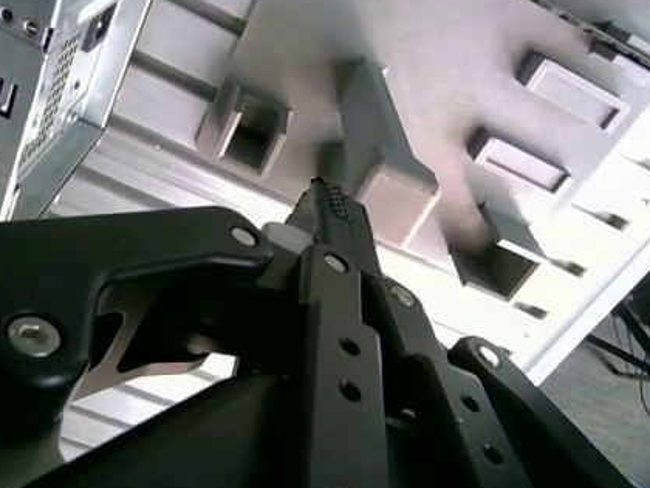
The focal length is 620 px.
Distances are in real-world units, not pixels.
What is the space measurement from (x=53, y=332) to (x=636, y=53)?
0.314 m

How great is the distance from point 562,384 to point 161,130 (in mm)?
1509

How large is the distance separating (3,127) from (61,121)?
0.133m

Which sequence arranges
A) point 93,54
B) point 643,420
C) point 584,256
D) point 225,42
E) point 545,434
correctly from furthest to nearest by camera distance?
point 643,420, point 584,256, point 225,42, point 93,54, point 545,434

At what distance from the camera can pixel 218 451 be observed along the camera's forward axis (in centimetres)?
7.5

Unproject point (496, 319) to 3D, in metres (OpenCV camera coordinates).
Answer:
(0.119, 0.053, 0.436)

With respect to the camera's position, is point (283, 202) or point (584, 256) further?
point (584, 256)

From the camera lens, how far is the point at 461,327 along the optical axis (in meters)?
0.438

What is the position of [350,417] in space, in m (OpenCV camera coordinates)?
(0.003, 0.023, 0.081)

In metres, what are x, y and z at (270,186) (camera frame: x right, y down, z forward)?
(-0.033, -0.035, 0.371)

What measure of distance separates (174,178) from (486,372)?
0.287 meters

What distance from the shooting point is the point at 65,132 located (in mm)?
311

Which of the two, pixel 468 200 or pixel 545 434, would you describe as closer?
pixel 545 434

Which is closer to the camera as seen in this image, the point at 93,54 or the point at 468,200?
the point at 93,54

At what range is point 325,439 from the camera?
75 millimetres

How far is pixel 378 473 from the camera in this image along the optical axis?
0.243ft

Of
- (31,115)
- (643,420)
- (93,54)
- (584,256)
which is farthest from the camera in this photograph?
(643,420)

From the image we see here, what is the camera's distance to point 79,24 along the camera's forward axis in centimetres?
18.3

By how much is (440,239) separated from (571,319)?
0.124m

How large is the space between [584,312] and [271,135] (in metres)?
0.257

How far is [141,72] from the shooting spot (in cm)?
33.4

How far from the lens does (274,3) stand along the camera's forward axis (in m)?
0.315

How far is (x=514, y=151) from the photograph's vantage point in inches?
13.85
